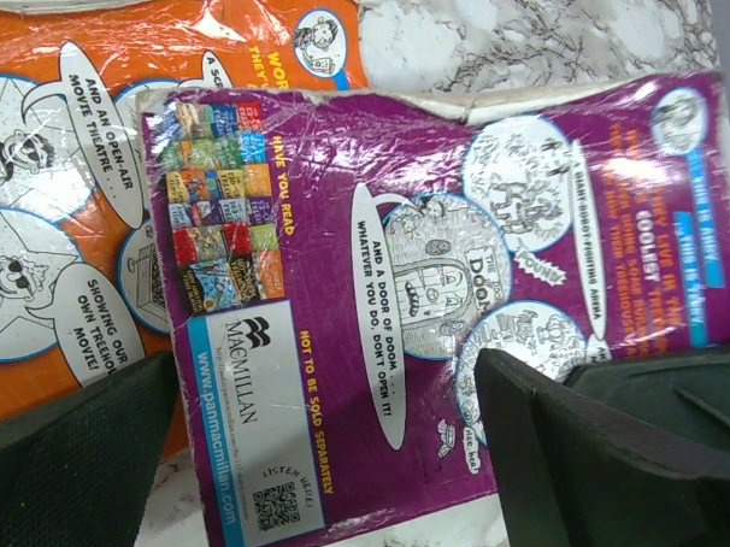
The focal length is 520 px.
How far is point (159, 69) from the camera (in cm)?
15.2
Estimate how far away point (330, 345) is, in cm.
14.4
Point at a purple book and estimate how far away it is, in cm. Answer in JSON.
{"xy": [507, 225], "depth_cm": 16.3}
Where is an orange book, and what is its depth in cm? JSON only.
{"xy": [0, 306], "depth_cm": 12.9}
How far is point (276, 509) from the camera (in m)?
0.14
